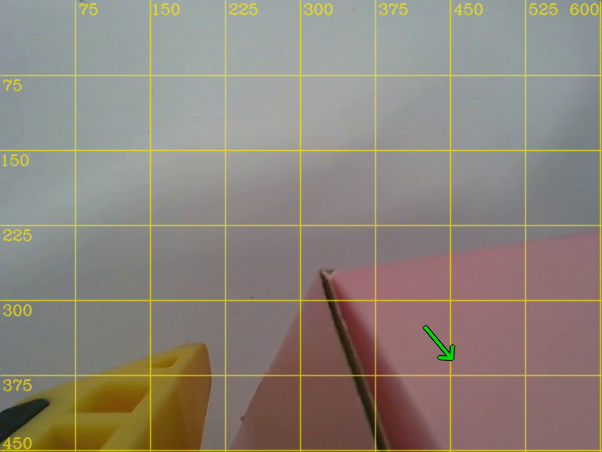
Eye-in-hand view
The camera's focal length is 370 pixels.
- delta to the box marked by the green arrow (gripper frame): 0.023m right, then 0.027m up, then 0.024m back
